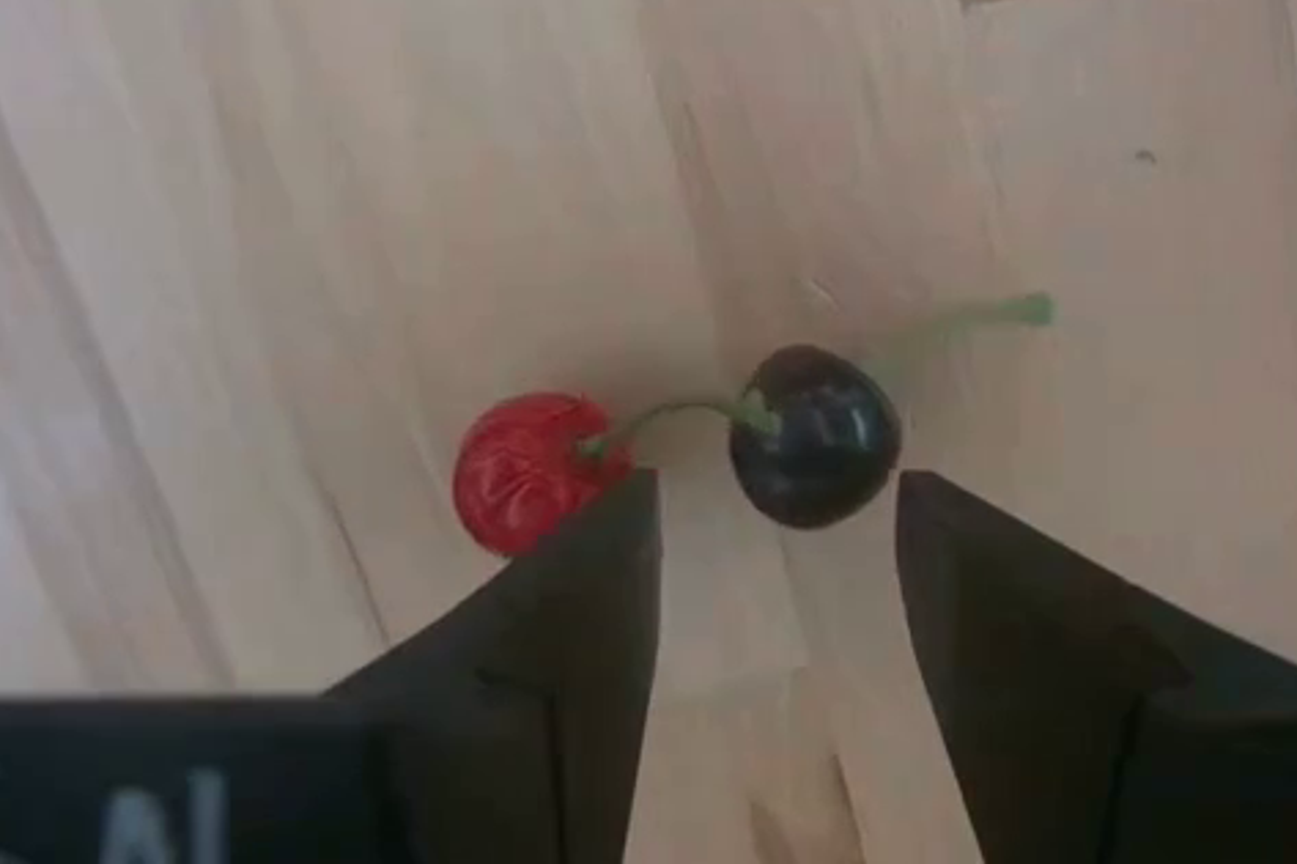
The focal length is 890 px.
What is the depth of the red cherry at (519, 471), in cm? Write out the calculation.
Physical size ~ 2.7 cm
Endpoints: (460, 517), (603, 407)
Size in pixels = sqrt((603 - 460)**2 + (517 - 407)**2) = 180 px
Distance from the camera = focal length * physical size / size in pixels = 890 * 2.7 / 180 = 13.3 cm
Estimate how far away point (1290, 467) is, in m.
0.146
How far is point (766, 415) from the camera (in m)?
0.122
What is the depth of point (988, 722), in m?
0.086
